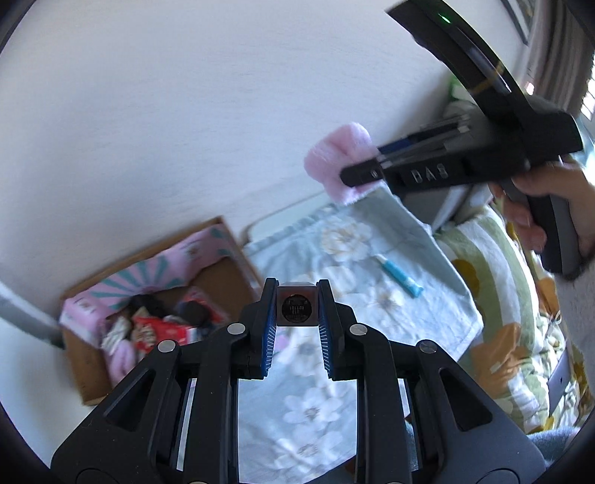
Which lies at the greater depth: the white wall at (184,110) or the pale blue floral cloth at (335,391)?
The pale blue floral cloth sits farther back.
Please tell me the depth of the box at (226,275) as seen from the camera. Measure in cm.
The depth is 38.9 cm.
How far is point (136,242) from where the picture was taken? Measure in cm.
Its depth is about 29.4 cm.
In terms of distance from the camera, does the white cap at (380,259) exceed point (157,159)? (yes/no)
Yes.
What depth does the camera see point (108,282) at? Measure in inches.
10.7 in from the camera.
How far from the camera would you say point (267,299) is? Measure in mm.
About 104 mm.
